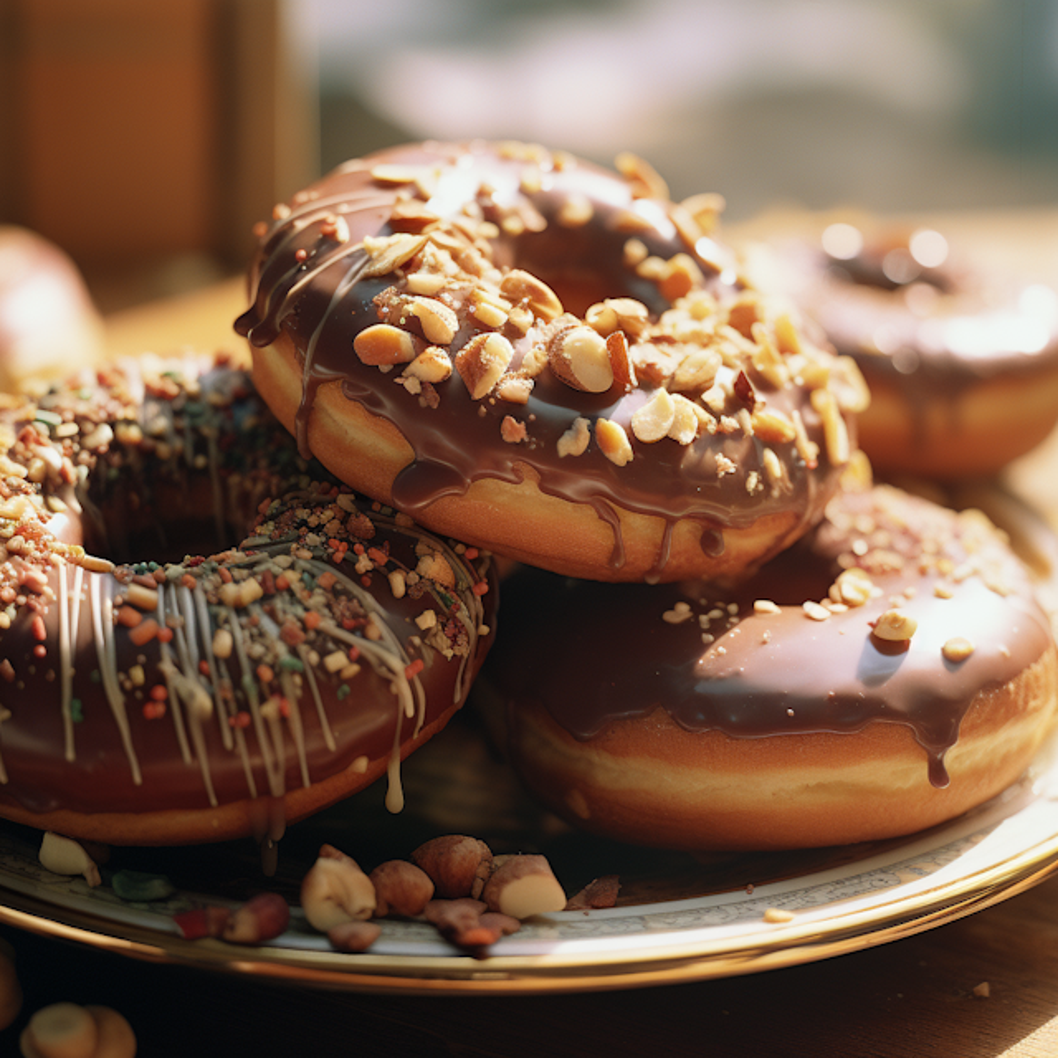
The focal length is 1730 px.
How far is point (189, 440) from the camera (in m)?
0.297
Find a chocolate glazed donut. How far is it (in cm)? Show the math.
Position in the image: (539, 381)
Opposite edges: (262, 252), (837, 475)
Size in pixels = sqrt((837 - 262)^2 + (475 - 252)^2) = 617 px
Real size ≈ 9.5 cm
Distance from the camera = focal length * real size / size in pixels = 1730 * 9.5 / 617 = 26.6 cm
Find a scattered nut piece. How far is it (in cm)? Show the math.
Position in the image: (523, 888)
Opposite edges: (485, 886), (561, 888)
Size in pixels = sqrt((561 - 485)^2 + (888 - 886)^2) = 76 px
Real size ≈ 1.1 cm
Distance from the camera = focal length * real size / size in pixels = 1730 * 1.1 / 76 = 25.0 cm
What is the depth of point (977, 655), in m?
0.273
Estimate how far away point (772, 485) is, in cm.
27.0
